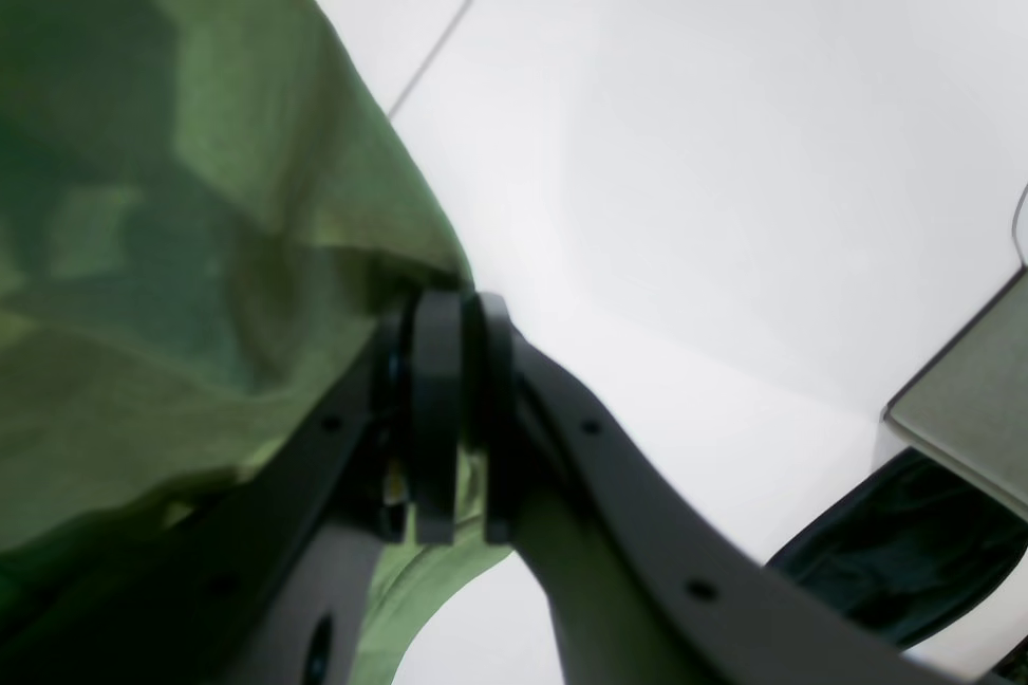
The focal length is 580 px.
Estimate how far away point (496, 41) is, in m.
0.147
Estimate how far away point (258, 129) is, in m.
0.125
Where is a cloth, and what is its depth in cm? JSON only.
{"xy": [914, 548], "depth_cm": 36.3}
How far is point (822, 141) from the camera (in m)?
0.207
